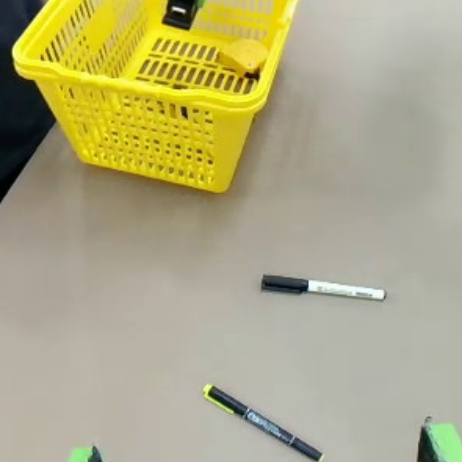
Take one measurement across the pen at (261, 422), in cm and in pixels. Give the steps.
Physical span ≈ 13.3 cm
Edge pixels: (203, 388), (321, 457)
Span in pixels = √((321 - 203)² + (457 - 388)²) = 137 px
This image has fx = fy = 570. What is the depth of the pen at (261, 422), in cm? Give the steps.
Distance from the camera = focal length · physical span / span in pixels = 570 · 13.3 / 137 = 55.3 cm
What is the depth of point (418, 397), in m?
0.56
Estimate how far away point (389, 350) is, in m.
0.58
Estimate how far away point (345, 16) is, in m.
0.85
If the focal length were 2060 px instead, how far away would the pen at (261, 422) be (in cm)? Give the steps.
Distance from the camera = focal length · physical span / span in pixels = 2060 · 13.3 / 137 = 200.0 cm
